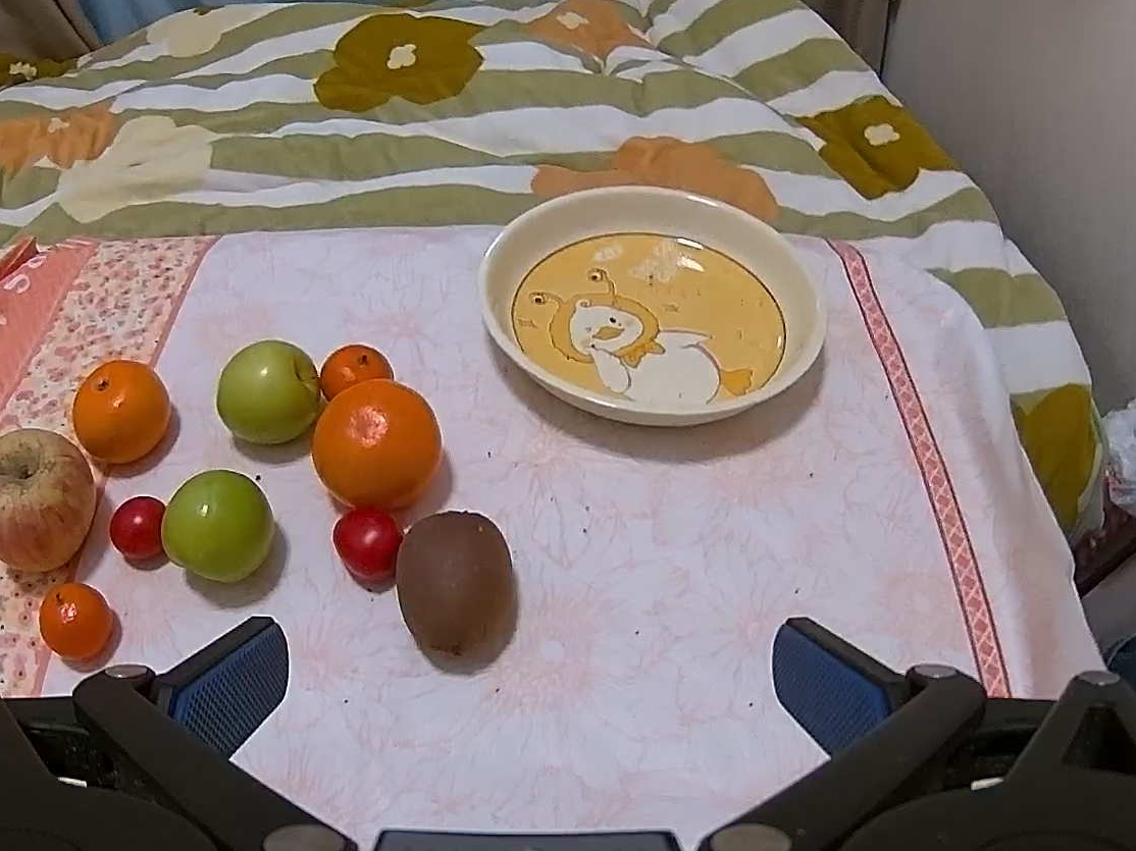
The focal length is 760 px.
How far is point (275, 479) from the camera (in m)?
0.378
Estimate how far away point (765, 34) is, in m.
1.031
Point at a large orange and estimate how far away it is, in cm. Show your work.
Pixel: (373, 449)
Opposite edges: (372, 506), (382, 379)
Size in the image = √((382 - 372)² + (506 - 379)²) = 127 px
Actual size ≈ 5.9 cm
Distance = focal length × actual size / size in the image = 760 × 5.9 / 127 = 35.3 cm
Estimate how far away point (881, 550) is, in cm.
34.6
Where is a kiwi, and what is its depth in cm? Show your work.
Pixel: (453, 574)
Opposite edges: (455, 512), (455, 657)
Size in the image = 657 - 512 = 145 px
Actual size ≈ 6.3 cm
Distance = focal length × actual size / size in the image = 760 × 6.3 / 145 = 33.0 cm
